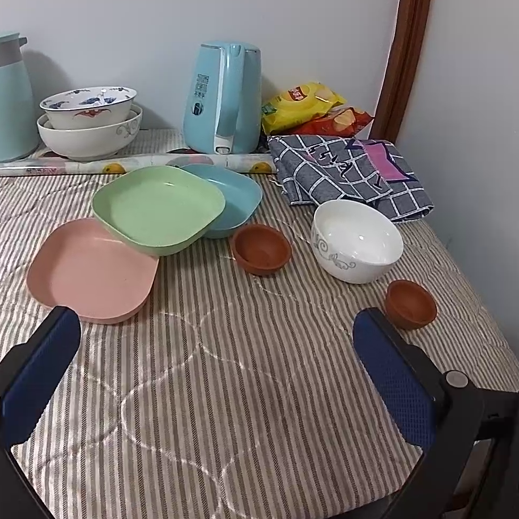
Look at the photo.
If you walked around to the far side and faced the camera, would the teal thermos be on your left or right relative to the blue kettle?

Right

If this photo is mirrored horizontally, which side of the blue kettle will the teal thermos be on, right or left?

Right

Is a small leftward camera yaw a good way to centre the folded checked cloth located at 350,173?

No

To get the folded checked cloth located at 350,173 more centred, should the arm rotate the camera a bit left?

No

